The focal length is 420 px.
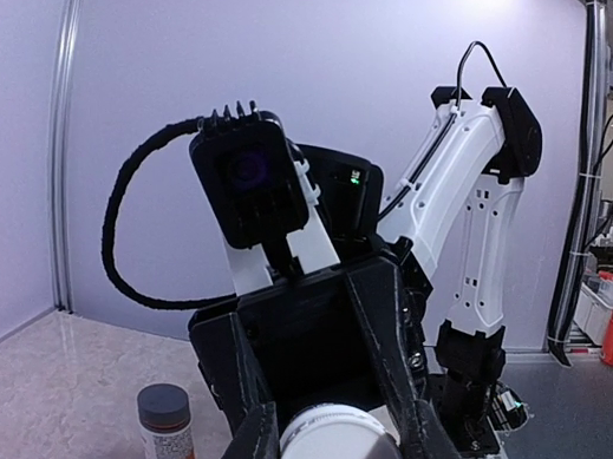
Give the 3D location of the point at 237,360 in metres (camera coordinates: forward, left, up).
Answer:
(0.145, 0.025, -0.047)

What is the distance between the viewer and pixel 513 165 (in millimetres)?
407

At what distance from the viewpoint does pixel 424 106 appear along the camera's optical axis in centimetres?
66.3

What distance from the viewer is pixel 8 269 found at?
25.15 inches

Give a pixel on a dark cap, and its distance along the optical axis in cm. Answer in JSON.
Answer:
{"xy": [164, 406], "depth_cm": 35.5}

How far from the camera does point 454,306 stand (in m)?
0.486

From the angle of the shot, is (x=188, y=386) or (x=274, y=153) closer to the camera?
(x=274, y=153)

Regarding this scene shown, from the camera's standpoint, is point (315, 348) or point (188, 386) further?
point (188, 386)

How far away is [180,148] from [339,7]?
37.6cm

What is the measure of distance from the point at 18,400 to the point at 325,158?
0.533 metres

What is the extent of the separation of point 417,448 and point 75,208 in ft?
2.867

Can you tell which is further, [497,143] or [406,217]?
[497,143]

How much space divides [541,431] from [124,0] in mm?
1024

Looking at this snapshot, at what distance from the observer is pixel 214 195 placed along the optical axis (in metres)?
0.152

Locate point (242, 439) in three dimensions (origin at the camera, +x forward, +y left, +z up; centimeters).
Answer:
(7.8, 1.3, -4.3)

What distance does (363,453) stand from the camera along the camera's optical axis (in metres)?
0.081

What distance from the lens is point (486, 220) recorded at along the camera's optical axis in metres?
0.439

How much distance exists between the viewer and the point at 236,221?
0.514 feet
